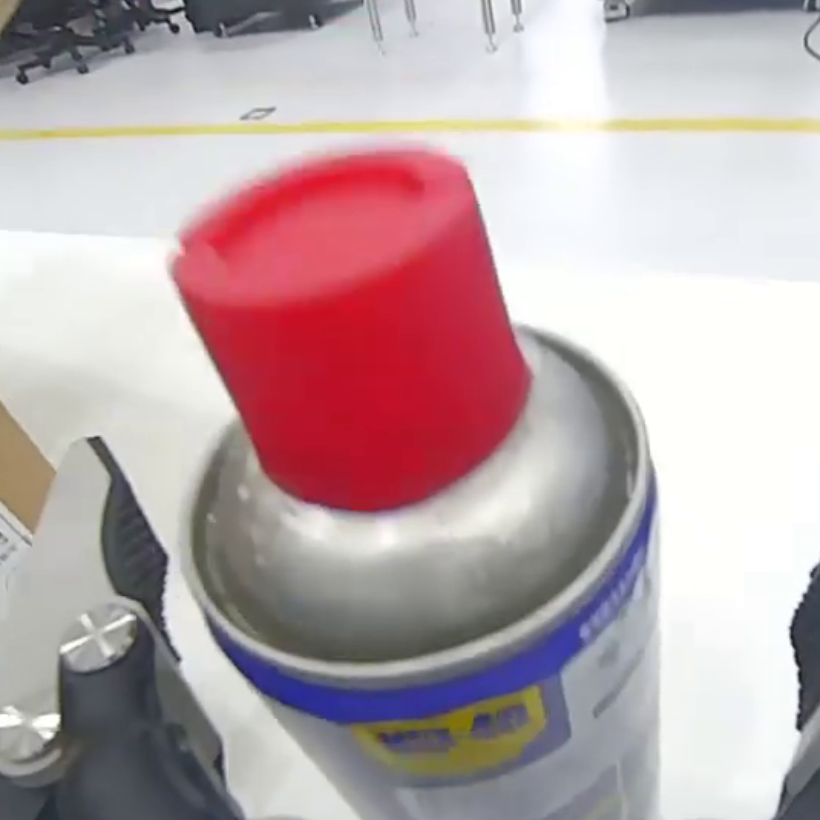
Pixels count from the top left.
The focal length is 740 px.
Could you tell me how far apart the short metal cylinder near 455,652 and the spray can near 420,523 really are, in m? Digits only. 0.015
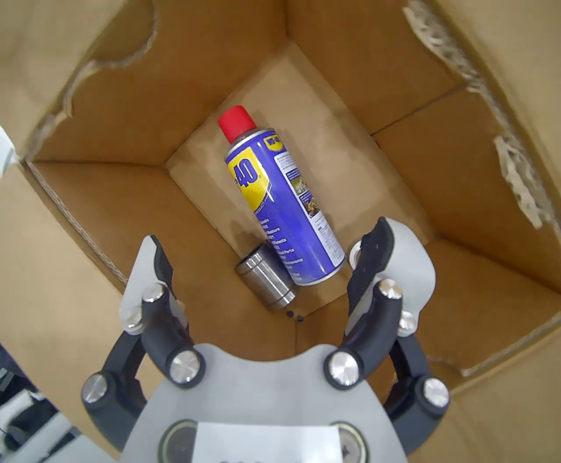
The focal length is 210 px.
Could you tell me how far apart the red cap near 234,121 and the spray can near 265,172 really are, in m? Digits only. 0.061
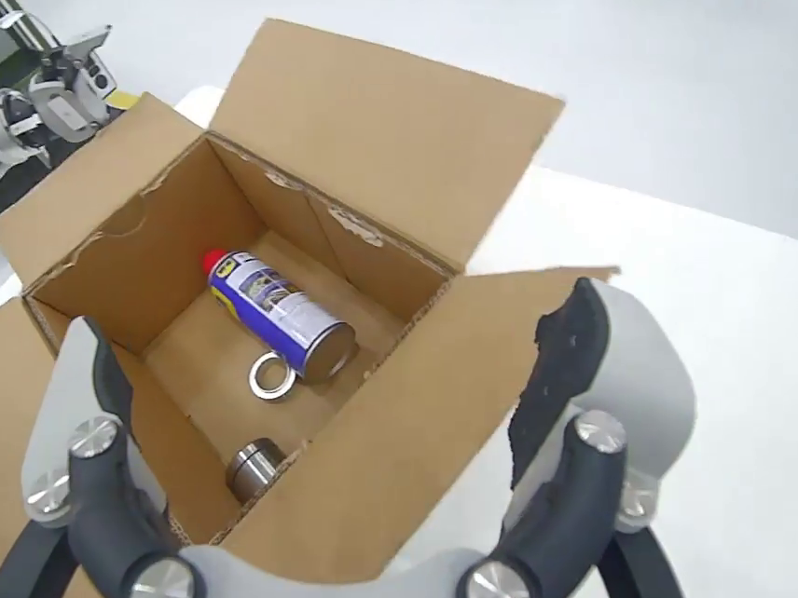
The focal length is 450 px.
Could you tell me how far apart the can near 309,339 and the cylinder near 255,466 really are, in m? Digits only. 0.113
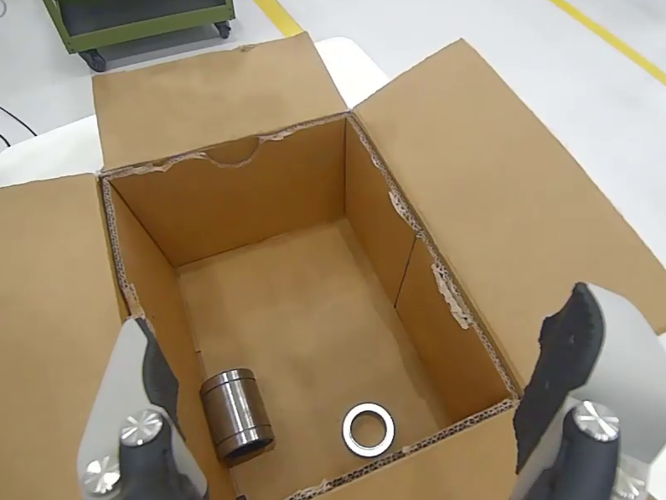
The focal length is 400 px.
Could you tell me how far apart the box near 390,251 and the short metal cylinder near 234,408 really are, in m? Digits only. 0.207
